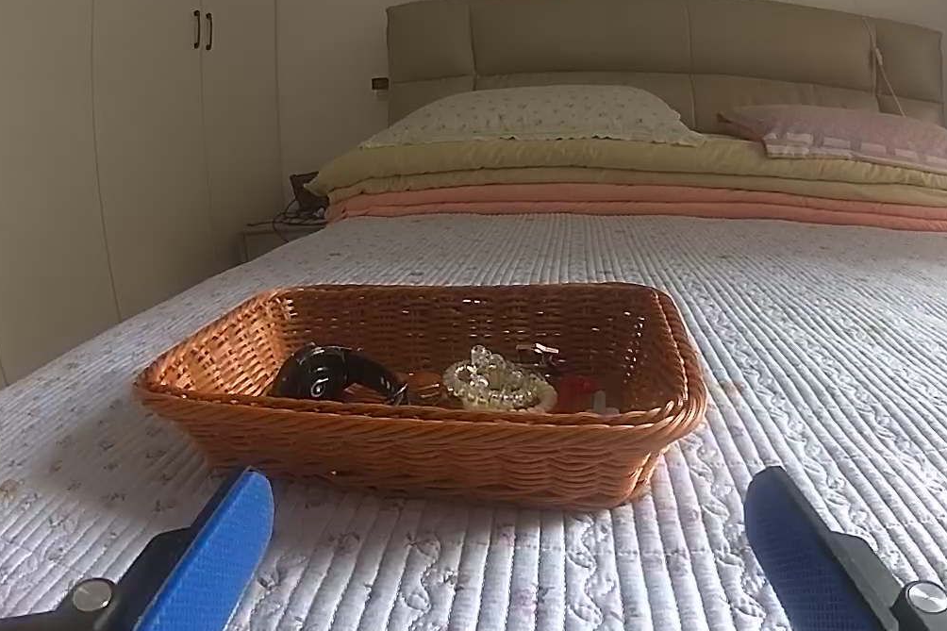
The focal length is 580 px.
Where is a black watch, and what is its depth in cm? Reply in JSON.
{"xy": [336, 374], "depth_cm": 30.6}
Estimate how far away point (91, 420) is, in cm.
33.5
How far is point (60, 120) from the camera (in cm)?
98.8
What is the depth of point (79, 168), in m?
1.077
